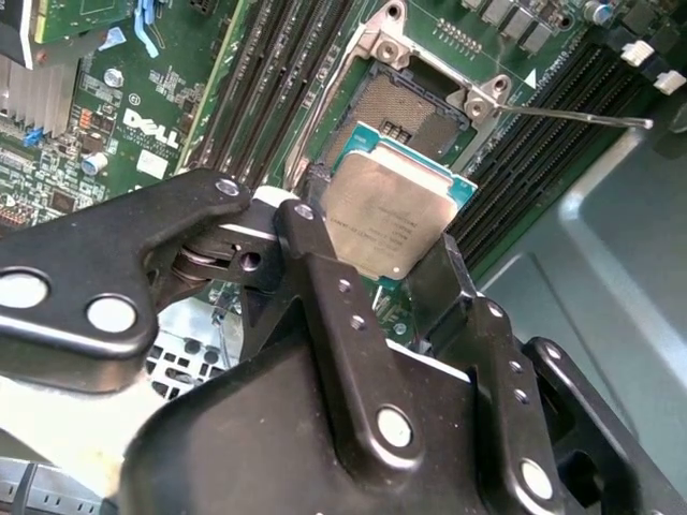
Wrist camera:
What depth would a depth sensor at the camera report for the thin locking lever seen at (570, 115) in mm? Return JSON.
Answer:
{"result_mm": 145}
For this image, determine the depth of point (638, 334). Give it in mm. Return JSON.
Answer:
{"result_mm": 152}
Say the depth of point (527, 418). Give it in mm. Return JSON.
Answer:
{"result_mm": 81}
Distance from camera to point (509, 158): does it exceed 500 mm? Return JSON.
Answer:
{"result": false}
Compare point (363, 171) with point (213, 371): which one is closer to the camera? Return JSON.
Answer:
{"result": "point (363, 171)"}
